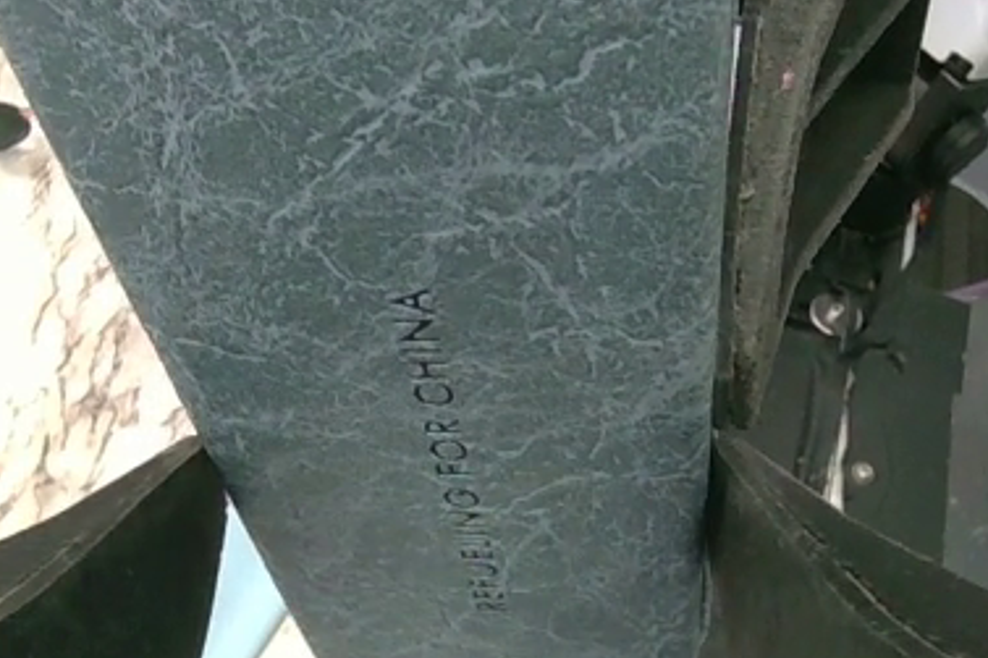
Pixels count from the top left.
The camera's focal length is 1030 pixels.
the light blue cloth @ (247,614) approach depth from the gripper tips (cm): 12
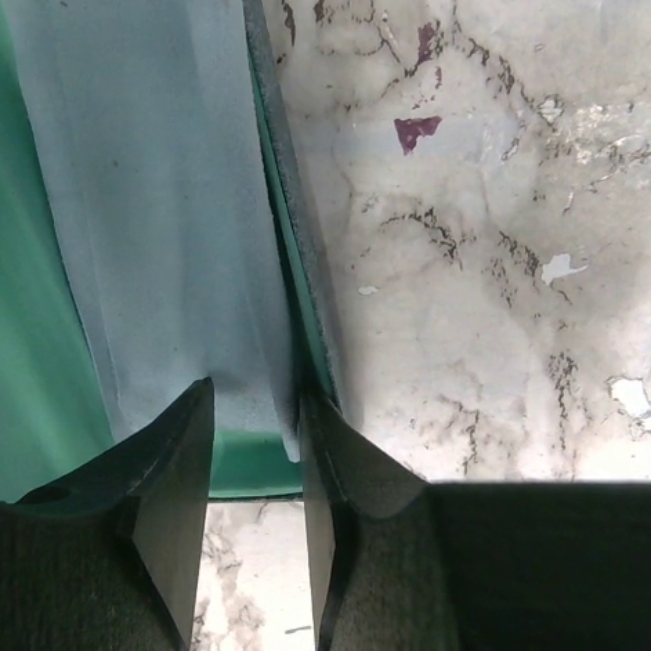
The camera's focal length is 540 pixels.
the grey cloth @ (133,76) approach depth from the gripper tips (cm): 4
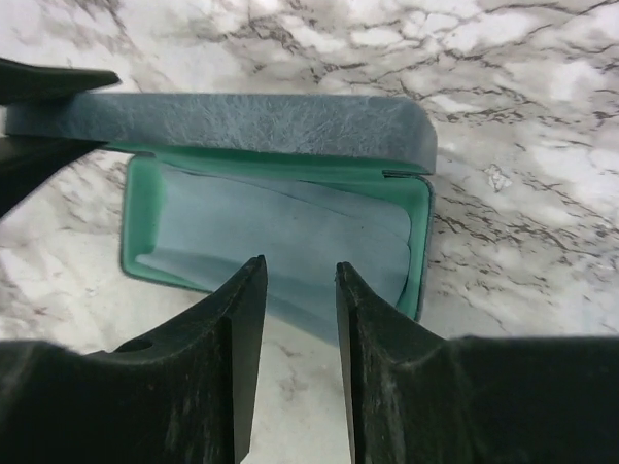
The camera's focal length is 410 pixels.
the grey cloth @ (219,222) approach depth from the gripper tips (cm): 6
